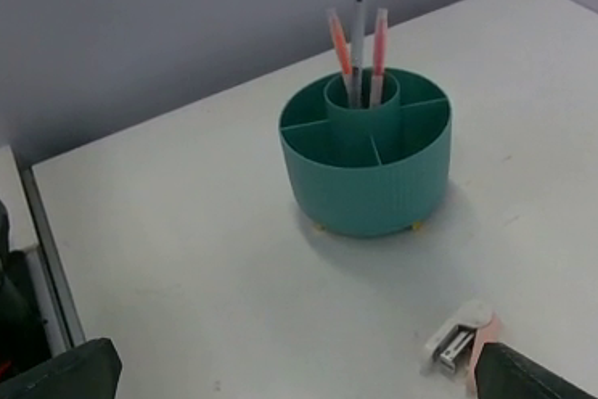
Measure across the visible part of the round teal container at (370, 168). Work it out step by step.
Physical size ≈ 13.8 cm
Edge pixels: (283, 152), (449, 152)
Size in the image = 449 − 283 = 166 px
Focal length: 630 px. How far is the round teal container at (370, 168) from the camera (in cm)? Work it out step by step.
Distance from the camera = focal length × physical size ÷ size in the image = 630 × 13.8 ÷ 166 = 52.4 cm
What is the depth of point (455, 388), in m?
0.463
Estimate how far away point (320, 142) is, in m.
0.555
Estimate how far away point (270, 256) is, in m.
0.575
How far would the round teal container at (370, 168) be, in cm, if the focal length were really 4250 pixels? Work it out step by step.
Distance from the camera = focal length × physical size ÷ size in the image = 4250 × 13.8 ÷ 166 = 353.3 cm
